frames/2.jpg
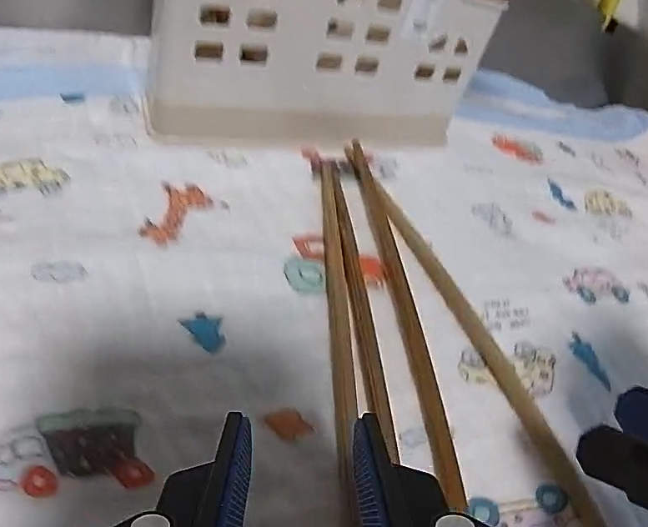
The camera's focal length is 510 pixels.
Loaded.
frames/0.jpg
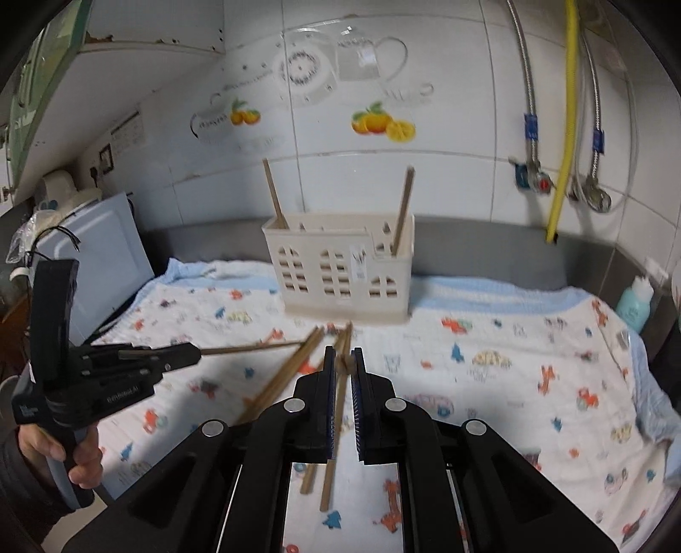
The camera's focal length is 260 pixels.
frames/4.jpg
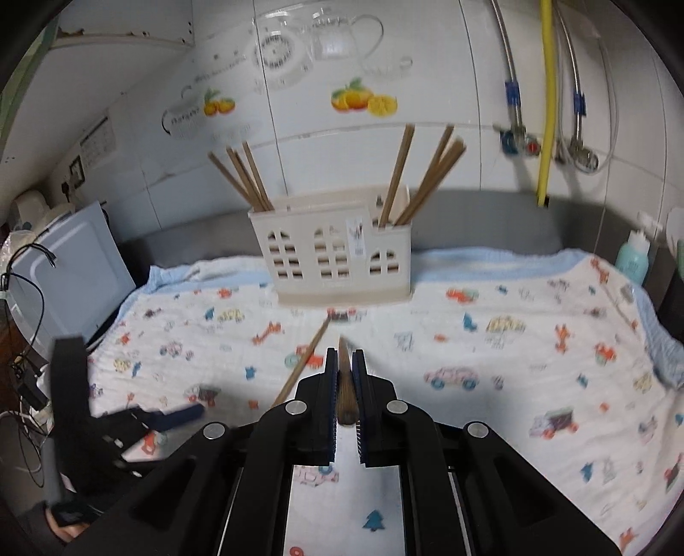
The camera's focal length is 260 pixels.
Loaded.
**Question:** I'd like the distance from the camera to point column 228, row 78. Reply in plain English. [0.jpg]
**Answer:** The camera sees point column 228, row 78 at a depth of 332 millimetres.

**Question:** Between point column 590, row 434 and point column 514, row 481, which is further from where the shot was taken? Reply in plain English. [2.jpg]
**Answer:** Comparing how far point column 514, row 481 and point column 590, row 434 are from the camera, the farther is point column 514, row 481.

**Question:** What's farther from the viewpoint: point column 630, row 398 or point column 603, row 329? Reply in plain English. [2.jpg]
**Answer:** Checking point column 630, row 398 against point column 603, row 329, the farther from the camera turns out to be point column 603, row 329.

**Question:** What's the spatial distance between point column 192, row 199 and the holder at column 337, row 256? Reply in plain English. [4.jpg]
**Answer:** The actual distance between point column 192, row 199 and the holder at column 337, row 256 is close to 352 millimetres.

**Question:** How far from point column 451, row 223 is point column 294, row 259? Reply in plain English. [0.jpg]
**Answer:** The straight-line distance between point column 294, row 259 and point column 451, row 223 is 252 millimetres.

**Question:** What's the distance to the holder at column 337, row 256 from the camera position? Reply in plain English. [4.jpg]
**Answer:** By my estimate, the holder at column 337, row 256 is 314 millimetres from the camera.

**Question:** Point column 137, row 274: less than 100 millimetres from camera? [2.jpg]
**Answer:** no

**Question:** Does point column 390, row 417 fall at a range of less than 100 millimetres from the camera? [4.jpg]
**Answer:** yes

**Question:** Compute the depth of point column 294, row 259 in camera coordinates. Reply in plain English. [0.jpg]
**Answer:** Measured from the camera, point column 294, row 259 is 342 millimetres away.

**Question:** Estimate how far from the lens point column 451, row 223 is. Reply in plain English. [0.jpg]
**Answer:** Measured from the camera, point column 451, row 223 is 384 millimetres away.

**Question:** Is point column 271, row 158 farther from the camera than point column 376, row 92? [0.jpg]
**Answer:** yes

